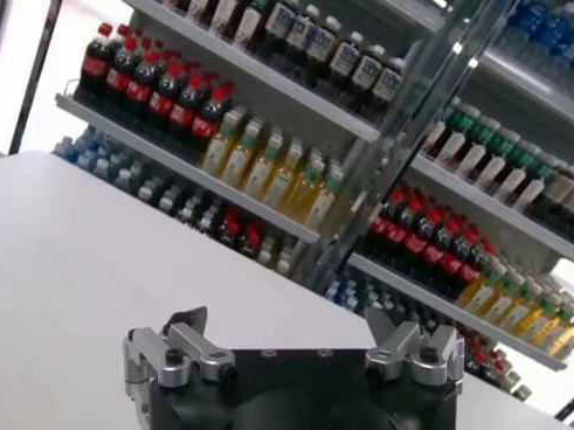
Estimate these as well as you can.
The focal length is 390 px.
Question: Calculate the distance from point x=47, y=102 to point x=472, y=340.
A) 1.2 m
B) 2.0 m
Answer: B) 2.0 m

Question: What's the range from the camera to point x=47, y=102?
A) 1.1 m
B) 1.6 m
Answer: B) 1.6 m

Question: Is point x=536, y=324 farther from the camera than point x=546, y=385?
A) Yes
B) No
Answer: B) No

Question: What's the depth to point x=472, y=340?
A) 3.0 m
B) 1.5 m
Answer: B) 1.5 m

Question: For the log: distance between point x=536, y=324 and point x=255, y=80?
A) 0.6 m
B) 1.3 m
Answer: B) 1.3 m

